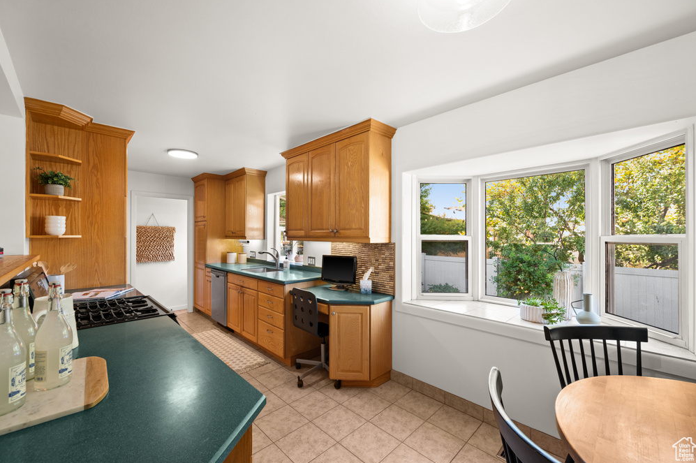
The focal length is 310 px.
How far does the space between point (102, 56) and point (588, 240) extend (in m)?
3.35

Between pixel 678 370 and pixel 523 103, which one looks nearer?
pixel 678 370

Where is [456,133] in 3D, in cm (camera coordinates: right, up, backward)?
(87, 78, -248)

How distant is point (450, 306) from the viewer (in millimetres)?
2697

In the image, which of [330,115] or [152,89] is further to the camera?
[330,115]

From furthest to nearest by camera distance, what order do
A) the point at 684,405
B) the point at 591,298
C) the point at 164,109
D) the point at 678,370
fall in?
the point at 164,109
the point at 591,298
the point at 678,370
the point at 684,405

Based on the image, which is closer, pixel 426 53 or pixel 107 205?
pixel 426 53

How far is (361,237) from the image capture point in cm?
278

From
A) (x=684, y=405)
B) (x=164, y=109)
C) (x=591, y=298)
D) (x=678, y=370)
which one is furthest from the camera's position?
(x=164, y=109)

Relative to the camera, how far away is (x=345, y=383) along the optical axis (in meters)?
2.83

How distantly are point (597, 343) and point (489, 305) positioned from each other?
0.89 meters

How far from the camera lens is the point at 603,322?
2.06 metres

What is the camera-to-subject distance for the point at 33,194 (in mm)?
2304

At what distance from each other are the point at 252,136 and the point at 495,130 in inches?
89.0

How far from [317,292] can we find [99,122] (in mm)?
2494

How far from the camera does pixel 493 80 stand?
2032 mm

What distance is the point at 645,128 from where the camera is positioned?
5.62 ft

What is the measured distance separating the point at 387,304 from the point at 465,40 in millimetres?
2159

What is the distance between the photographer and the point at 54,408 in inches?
33.8

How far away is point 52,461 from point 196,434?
0.29m

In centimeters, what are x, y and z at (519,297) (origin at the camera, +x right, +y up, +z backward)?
(144, -56, -263)

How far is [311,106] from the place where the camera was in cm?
244

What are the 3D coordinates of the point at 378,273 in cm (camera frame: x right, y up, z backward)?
(30, -41, -309)
